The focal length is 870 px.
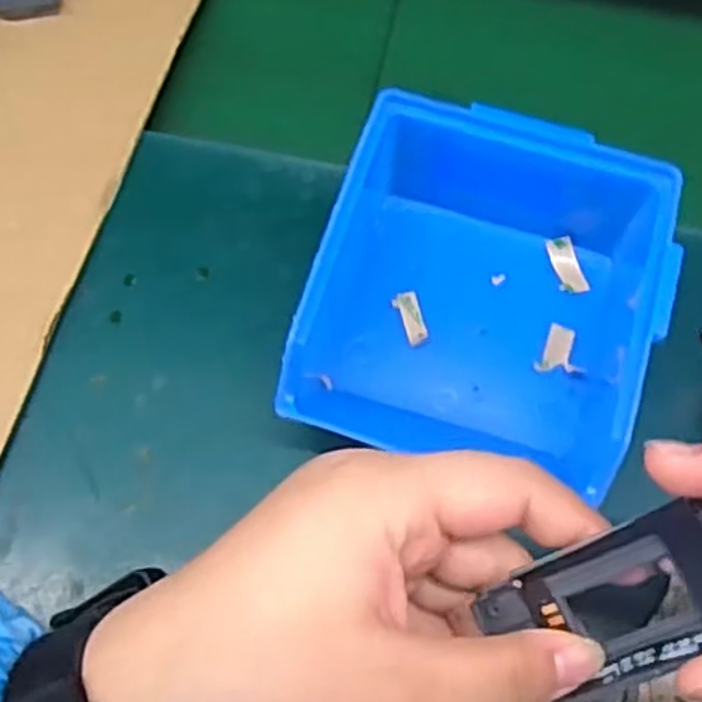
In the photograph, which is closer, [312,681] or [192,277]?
[312,681]

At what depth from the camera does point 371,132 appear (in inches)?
13.15

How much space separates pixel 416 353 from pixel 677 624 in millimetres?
165

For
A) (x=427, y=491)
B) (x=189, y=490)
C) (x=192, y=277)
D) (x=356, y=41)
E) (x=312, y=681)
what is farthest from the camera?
(x=356, y=41)

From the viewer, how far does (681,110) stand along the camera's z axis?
0.447 metres

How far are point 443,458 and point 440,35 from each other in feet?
0.960

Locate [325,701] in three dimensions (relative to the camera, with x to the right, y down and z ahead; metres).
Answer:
(-0.006, 0.079, 0.198)

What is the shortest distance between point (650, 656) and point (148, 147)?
11.71 inches

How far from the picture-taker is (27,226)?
1.237 ft

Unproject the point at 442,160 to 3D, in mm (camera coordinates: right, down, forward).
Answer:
(37, -78, 358)

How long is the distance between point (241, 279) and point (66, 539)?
126 millimetres

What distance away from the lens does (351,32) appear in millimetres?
443

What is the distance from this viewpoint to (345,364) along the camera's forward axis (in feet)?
1.179

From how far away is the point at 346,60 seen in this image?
0.437 metres

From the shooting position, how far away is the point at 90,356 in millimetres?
360

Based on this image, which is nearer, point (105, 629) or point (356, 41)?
point (105, 629)

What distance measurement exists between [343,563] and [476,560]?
0.160 ft

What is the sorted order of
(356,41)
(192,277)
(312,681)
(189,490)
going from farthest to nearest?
(356,41) > (192,277) > (189,490) > (312,681)

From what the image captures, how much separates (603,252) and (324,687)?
0.247 meters

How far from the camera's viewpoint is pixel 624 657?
226mm

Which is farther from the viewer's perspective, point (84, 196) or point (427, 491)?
point (84, 196)

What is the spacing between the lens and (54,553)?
1.092ft

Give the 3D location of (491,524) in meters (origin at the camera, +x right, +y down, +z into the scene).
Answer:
(0.036, 0.045, 0.226)
